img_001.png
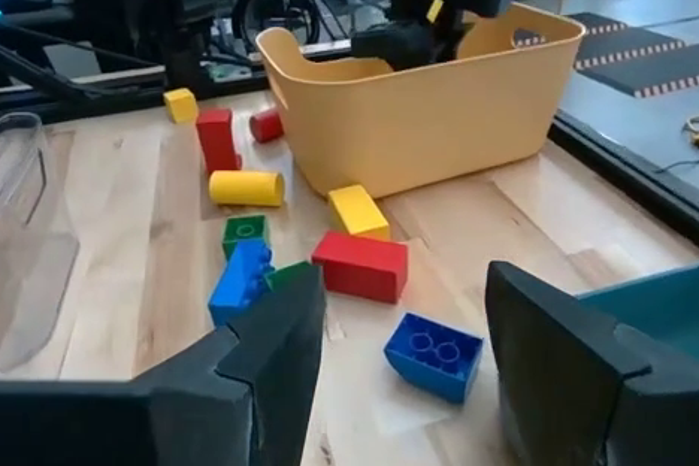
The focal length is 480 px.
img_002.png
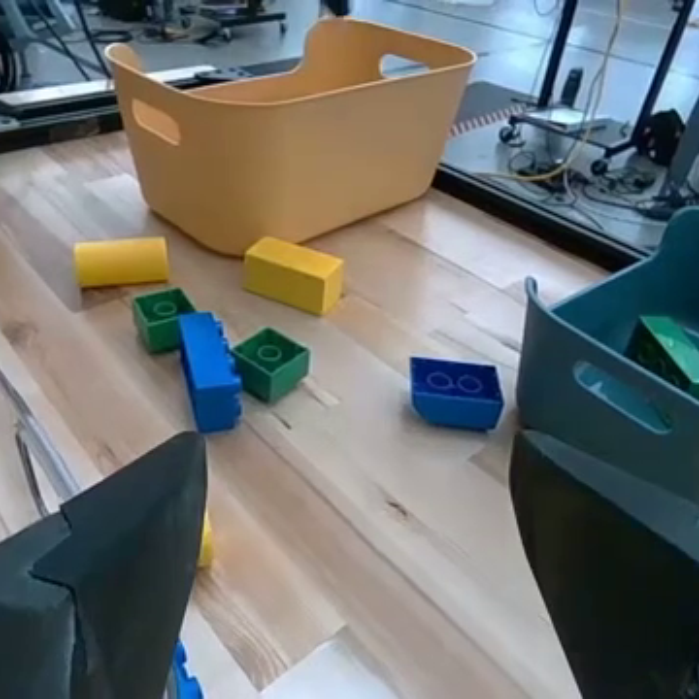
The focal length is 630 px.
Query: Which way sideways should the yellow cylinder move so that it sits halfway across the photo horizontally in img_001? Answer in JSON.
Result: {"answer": "right"}
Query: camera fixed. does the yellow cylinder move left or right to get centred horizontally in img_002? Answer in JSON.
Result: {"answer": "right"}
